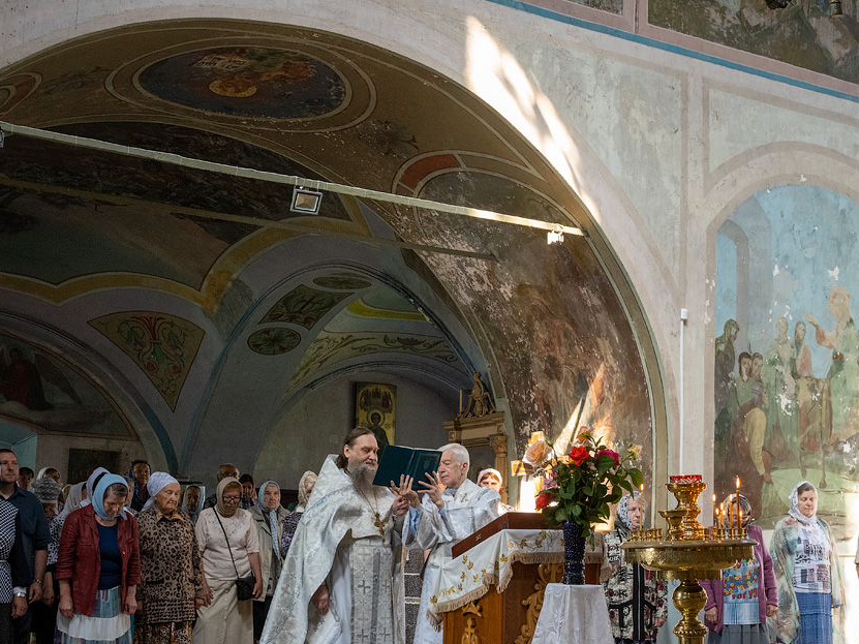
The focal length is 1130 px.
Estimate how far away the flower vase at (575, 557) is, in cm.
478.1
